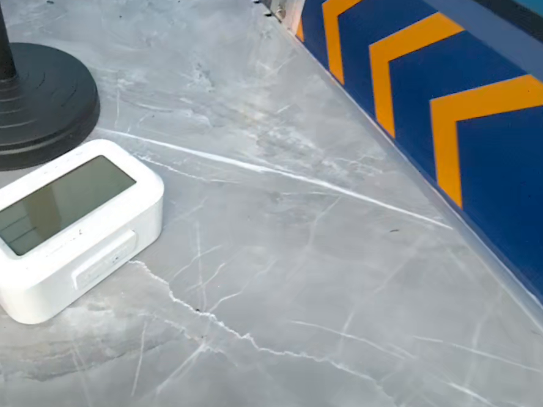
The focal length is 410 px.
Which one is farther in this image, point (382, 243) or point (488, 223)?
point (488, 223)

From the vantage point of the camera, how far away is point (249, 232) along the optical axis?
8.94 inches

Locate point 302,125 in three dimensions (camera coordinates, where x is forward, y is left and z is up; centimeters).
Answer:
(30.5, -1.8, 4.9)

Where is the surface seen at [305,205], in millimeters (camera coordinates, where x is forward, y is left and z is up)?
(251, -17, -2)

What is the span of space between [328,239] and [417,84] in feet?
0.640

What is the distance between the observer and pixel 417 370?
0.645ft

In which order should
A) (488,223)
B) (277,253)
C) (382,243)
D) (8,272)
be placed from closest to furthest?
(8,272), (277,253), (382,243), (488,223)

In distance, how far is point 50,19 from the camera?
33.4 cm

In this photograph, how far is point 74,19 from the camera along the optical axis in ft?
1.126

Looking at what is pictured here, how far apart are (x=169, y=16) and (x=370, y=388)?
1.082ft

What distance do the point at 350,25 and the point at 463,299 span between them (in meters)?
0.286

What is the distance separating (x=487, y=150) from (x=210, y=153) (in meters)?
0.197

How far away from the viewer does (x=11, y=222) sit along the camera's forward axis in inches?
6.15

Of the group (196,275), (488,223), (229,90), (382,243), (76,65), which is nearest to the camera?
(196,275)

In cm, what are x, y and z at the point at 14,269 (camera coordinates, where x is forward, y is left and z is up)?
(14.3, 10.1, -2.4)

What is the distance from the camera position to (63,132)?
0.755 feet

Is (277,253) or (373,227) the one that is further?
(373,227)

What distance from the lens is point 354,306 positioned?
0.211 metres

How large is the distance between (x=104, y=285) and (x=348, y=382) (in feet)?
0.383

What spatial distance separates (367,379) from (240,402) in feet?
0.189

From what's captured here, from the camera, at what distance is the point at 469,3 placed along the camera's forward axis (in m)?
0.335

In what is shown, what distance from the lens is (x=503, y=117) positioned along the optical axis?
32.4 centimetres

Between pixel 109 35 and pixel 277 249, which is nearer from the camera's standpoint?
pixel 277 249
